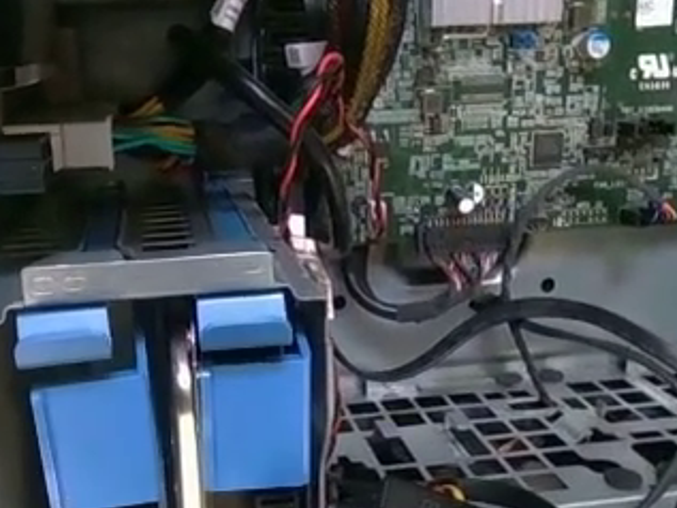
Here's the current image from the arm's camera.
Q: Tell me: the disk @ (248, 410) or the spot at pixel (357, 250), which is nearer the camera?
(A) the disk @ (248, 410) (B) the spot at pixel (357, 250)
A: A
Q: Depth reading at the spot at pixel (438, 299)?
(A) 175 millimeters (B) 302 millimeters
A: B
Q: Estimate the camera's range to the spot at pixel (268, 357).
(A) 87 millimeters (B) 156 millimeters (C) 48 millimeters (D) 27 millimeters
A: B
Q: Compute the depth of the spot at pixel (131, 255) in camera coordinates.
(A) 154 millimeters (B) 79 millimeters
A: A
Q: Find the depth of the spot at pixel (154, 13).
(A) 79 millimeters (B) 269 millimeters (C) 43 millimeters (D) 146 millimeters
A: B
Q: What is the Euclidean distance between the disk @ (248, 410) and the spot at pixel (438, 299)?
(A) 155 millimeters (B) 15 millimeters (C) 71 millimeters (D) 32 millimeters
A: A
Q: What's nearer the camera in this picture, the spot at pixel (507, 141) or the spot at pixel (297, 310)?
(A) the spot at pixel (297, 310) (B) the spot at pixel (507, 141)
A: A
